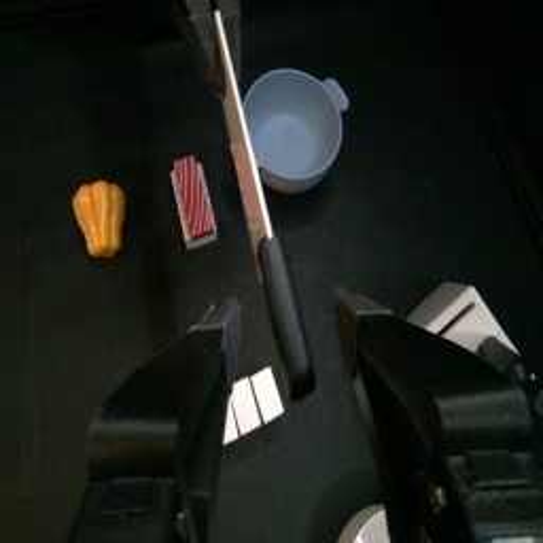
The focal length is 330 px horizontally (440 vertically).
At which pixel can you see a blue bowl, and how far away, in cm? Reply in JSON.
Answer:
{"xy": [295, 128], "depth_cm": 52.1}

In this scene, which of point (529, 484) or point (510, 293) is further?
point (510, 293)

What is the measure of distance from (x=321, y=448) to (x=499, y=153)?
45.5 cm

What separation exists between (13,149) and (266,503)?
0.52 metres

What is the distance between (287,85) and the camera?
501mm

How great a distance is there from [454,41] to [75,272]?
69.0 centimetres

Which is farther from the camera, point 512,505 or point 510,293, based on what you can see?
point 510,293

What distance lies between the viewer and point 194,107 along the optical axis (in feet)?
1.75

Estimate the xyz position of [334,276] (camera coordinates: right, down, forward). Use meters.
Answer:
(0.086, 0.004, 0.456)

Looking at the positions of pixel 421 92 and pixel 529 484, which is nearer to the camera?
pixel 529 484

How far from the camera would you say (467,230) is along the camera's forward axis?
0.49 m

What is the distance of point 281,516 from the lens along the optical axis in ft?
1.19

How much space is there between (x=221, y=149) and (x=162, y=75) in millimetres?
153

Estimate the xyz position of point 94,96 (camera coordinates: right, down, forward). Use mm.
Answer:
(-282, -211, 527)

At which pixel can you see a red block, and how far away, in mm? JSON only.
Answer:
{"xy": [196, 198], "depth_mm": 446}

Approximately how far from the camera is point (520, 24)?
502 millimetres

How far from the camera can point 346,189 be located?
500mm

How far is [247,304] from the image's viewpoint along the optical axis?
436 mm

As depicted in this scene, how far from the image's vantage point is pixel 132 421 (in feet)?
0.24
